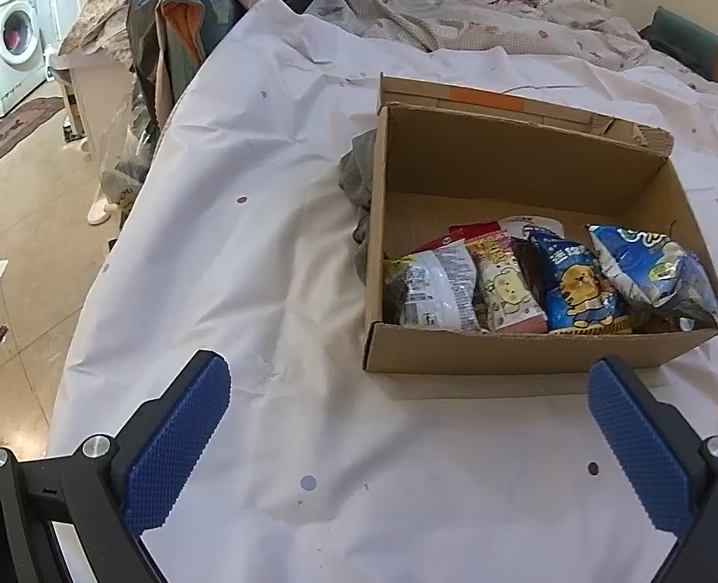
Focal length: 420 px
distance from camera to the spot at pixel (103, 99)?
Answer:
69.2 centimeters or so.
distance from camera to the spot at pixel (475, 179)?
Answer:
36.5 centimeters or so.
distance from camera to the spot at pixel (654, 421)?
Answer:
7.3 centimeters or so.
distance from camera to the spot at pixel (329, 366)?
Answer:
30.4 centimeters or so.
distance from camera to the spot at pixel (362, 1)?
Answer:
86.4 centimeters or so.
